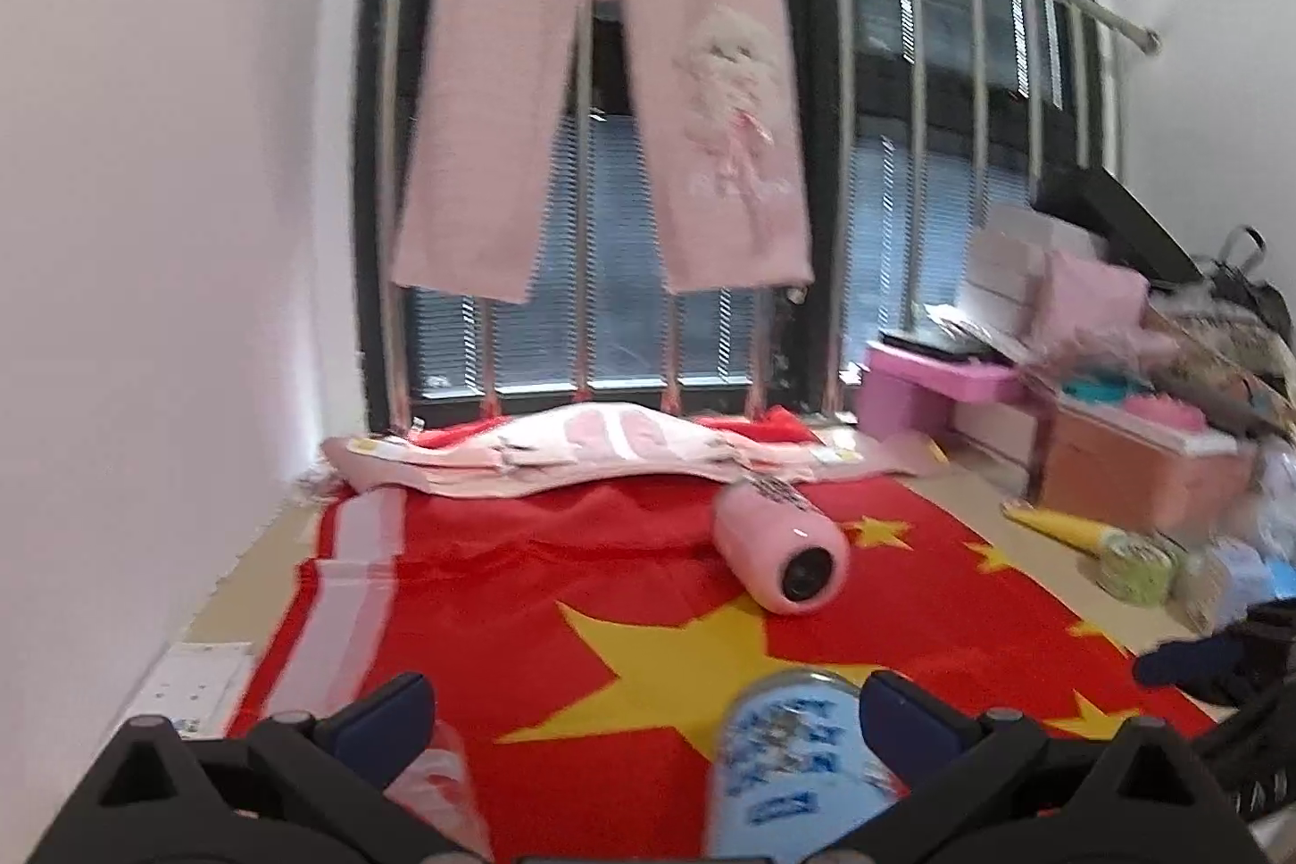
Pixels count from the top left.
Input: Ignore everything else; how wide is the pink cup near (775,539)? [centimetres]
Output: ~7.8 cm
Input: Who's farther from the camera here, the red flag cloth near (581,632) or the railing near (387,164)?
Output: The railing
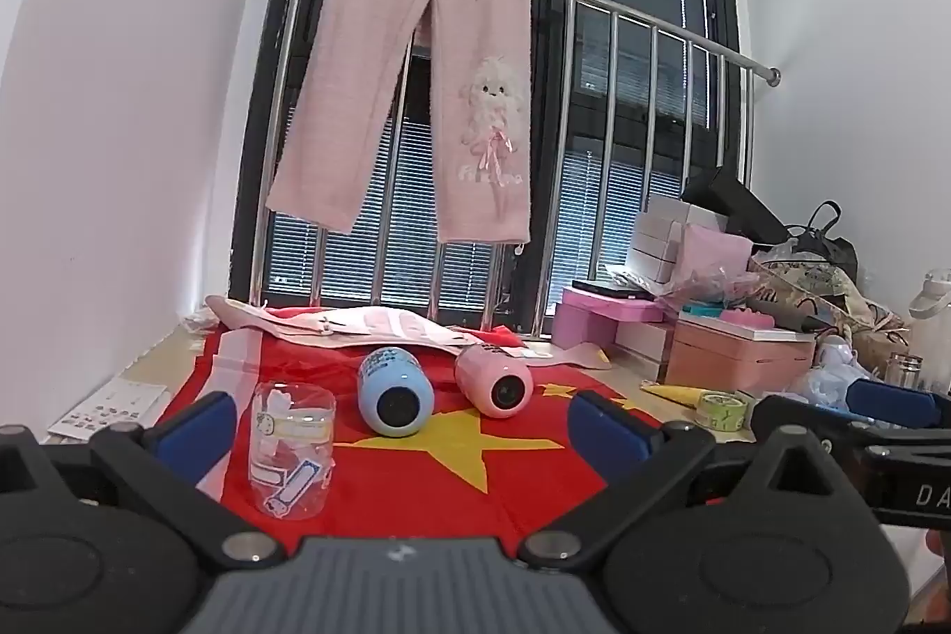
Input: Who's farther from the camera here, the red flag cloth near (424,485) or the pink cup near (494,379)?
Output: The pink cup
